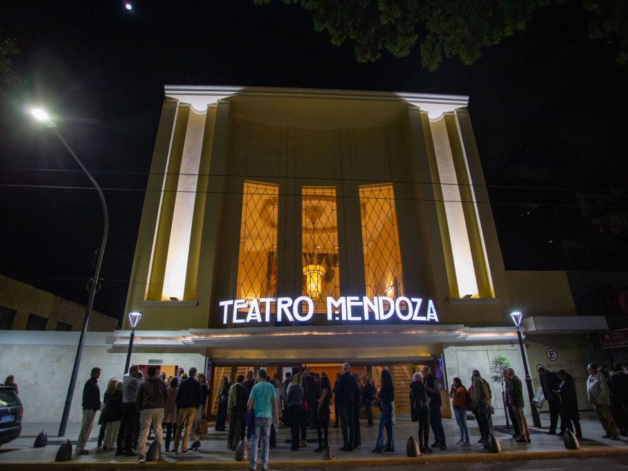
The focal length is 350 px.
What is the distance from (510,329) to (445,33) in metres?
13.0

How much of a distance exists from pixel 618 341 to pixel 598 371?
7.48 metres

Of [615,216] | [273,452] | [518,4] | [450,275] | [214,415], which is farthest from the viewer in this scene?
[615,216]

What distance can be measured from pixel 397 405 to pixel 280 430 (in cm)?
581

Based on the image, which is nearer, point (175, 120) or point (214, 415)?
point (214, 415)

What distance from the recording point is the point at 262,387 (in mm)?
6525

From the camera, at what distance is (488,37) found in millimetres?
7209

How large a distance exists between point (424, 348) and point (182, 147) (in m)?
16.3

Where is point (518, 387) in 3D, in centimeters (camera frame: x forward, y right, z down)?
(885, 519, 385)

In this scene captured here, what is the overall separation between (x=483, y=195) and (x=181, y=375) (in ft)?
55.3

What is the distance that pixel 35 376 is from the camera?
14.0 meters

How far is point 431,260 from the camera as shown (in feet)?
57.2

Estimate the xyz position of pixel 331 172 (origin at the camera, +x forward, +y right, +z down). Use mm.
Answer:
(20366, 986, -3662)

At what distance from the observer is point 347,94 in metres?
20.5

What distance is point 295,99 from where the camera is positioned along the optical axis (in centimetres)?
2048

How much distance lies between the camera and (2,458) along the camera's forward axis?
724cm

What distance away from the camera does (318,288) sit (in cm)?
2050

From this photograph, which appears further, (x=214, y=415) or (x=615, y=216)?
(x=615, y=216)

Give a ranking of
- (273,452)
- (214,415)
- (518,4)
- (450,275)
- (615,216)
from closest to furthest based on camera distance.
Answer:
(518,4) < (273,452) < (214,415) < (450,275) < (615,216)

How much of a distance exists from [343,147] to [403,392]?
1369 centimetres

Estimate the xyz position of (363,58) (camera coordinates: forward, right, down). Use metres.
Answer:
(7.83, 1.10, -3.96)

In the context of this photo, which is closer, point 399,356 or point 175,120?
point 399,356

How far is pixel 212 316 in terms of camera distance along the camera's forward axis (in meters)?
16.2
